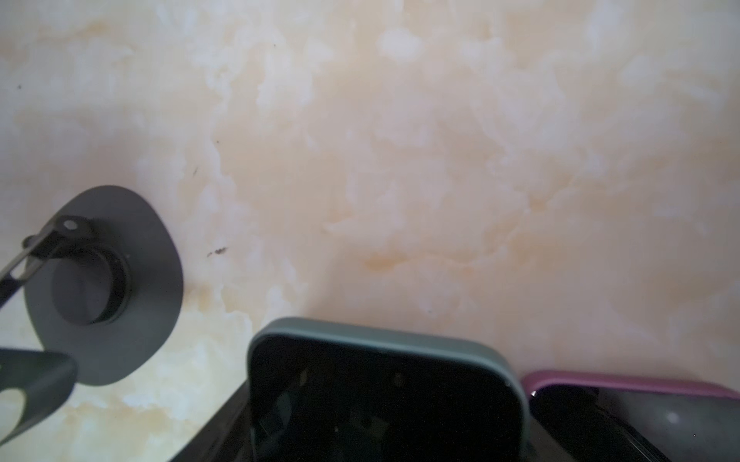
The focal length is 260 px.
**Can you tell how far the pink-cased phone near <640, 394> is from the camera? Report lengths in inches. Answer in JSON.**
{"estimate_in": 3.2}

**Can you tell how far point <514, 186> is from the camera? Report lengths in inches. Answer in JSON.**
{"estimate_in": 3.9}

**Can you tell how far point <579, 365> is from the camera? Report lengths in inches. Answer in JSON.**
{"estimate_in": 3.7}

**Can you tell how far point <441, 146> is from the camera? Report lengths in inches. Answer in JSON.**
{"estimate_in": 4.1}

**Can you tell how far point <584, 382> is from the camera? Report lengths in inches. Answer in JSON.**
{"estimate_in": 3.3}

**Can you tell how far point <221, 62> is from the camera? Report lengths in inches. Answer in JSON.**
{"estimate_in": 4.7}

